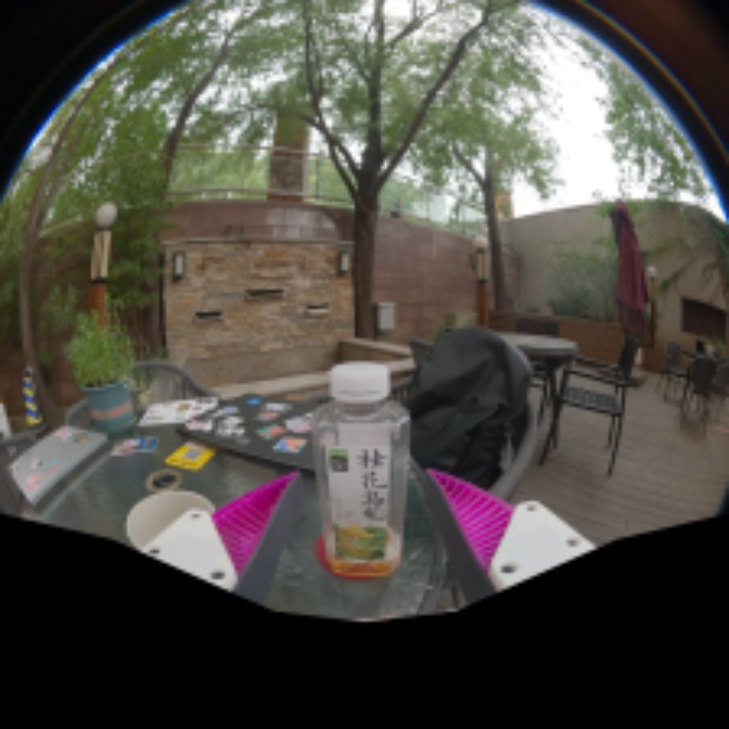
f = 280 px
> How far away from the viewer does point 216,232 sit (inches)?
110.3in.
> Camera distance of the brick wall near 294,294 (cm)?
334.8cm.
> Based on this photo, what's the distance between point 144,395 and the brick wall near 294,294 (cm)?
294.8cm.
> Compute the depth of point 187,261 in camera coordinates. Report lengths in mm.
2642mm.
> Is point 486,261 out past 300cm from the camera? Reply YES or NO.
YES.
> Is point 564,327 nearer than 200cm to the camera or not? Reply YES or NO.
NO.
